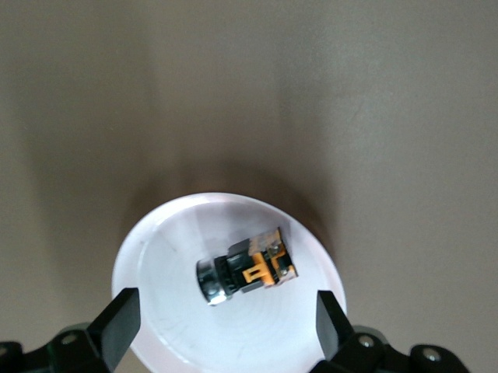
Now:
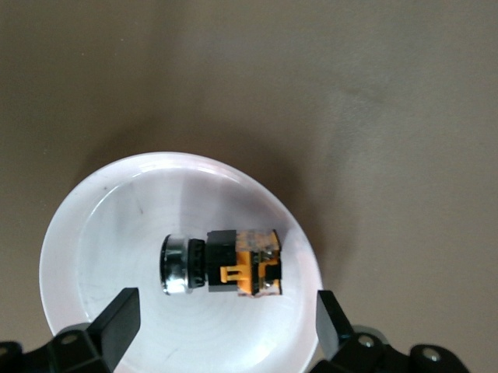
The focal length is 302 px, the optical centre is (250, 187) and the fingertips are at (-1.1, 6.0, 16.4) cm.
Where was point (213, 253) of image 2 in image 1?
[234, 263]
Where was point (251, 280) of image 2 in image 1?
[270, 273]
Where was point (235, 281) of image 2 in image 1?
[258, 278]
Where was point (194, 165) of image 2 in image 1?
[199, 201]
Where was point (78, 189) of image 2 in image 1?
[122, 251]
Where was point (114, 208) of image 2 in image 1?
[154, 255]
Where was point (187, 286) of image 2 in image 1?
[225, 294]
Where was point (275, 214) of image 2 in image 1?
[274, 215]
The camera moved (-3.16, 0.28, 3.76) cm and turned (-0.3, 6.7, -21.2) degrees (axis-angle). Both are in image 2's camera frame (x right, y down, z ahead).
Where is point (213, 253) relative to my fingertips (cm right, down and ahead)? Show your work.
In image 1: (234, 263)
Lens distortion: small
Without the rotation = (234, 263) rotated by (0.3, -6.7, 21.2) degrees = (172, 245)
Shift in x = 172 - 213 = -41 px
Pixels from centre = 172 - 250 = -78 px
Depth = (focal length * move right - pixels from centre * move ahead) / shift = (302 * (-3.16) - (-78) * 3.76) / (-41) = (-954.32 - (-293.28)) / (-41) = -661.04 / (-41) = 16.1 cm
Right of the camera = (x - centre x) * depth / focal length = (213 - 250) * 16.1 / 302 = -2.0 cm
Down from the camera = (y - centre y) * depth / focal length = (253 - 187) * 16.1 / 302 = 3.5 cm
From the fingertips = (right, down, depth) - fingertips = (-2.0, 3.5, 16.1) - (-1.1, 6.0, 16.4) = (-0.9, -2.5, -0.3) cm
Is that point where the fingertips would close? no
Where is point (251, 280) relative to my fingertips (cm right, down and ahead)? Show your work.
In image 1: (270, 273)
Lens distortion: small
Without the rotation = (270, 273) rotated by (0.3, -6.7, 21.2) degrees = (203, 267)
Shift in x = 203 - 251 = -48 px
Pixels from centre = 203 - 250 = -47 px
Depth = (focal length * move right - pixels from centre * move ahead) / shift = (302 * (-3.16) - (-47) * 3.76) / (-48) = (-954.32 - (-176.72)) / (-48) = -777.6 / (-48) = 16.2 cm
Right of the camera = (x - centre x) * depth / focal length = (251 - 250) * 16.2 / 302 = 0.1 cm
Down from the camera = (y - centre y) * depth / focal length = (280 - 187) * 16.2 / 302 = 5.0 cm
From the fingertips = (right, down, depth) - fingertips = (0.1, 5.0, 16.2) - (-1.1, 6.0, 16.4) = (1.2, -1.0, -0.2) cm
Is that point where the fingertips would close? yes
